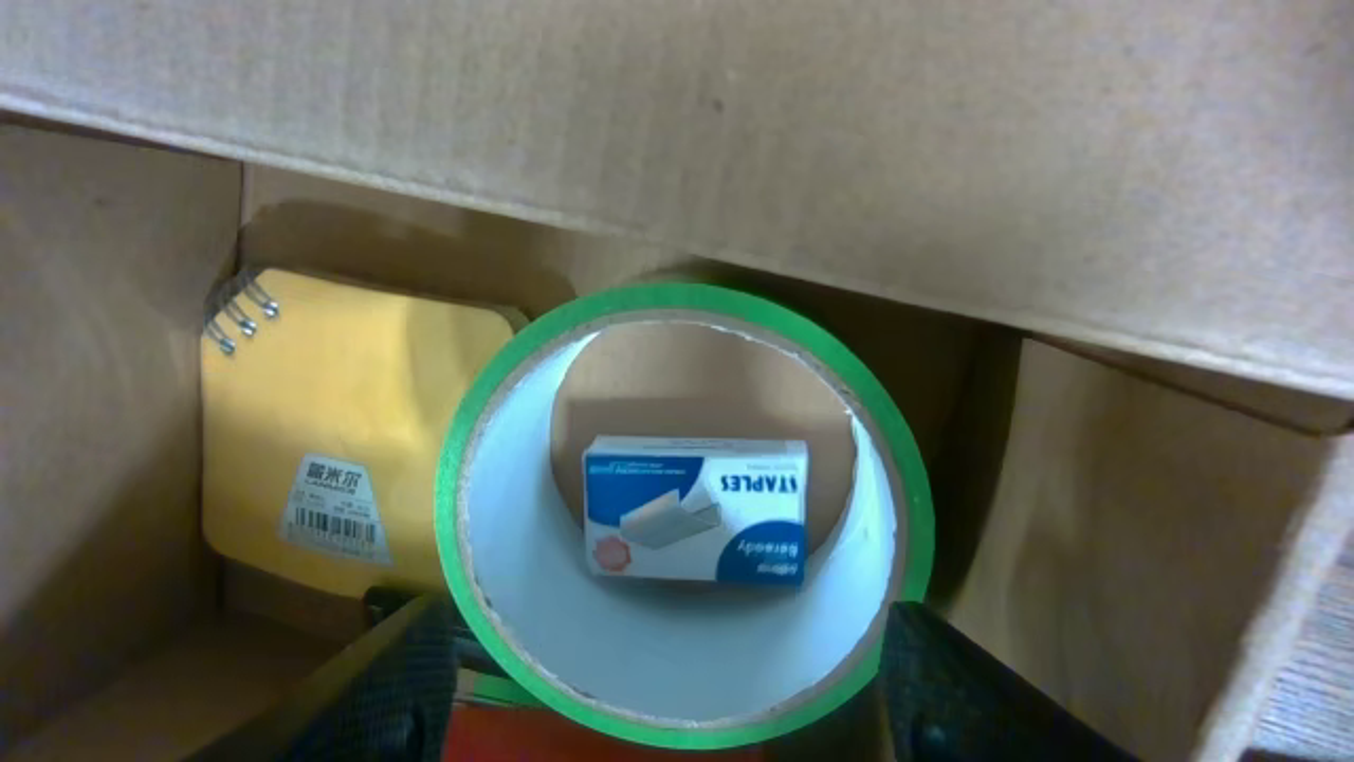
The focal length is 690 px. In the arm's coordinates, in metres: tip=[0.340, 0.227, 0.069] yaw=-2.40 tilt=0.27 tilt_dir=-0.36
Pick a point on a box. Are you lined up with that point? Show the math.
Box: pixel (692, 517)
Going straight down, the gripper lands at: (706, 481)
Error right in the picture ≈ -0.002 m
Error up in the picture ≈ -0.009 m
Picture right, in the arm's axes = (cos(yaw), sin(yaw)) = (cos(-2.40), sin(-2.40)) = (-0.737, -0.675)
Picture up, in the arm's axes = (-sin(yaw), cos(yaw)) = (0.675, -0.737)
Move = error right · picture right + error up · picture up = -0.002 · (-0.737, -0.675) + (-0.009) · (0.675, -0.737) = (-0.005, 0.008) m
New position = tip + move = (0.340, 0.227) + (-0.005, 0.008) = (0.335, 0.235) m
Distance to move = √((-0.005)² + 0.008²) = 0.009 m
Lined up (within 0.02 m)? 0.009 < 0.02, so yes
